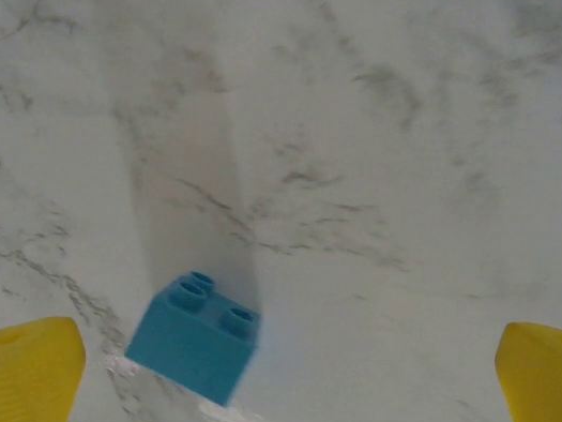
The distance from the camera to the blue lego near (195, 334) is 0.114 metres.
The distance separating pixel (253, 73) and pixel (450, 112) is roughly 0.068 metres.
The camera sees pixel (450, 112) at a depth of 0.142 metres.
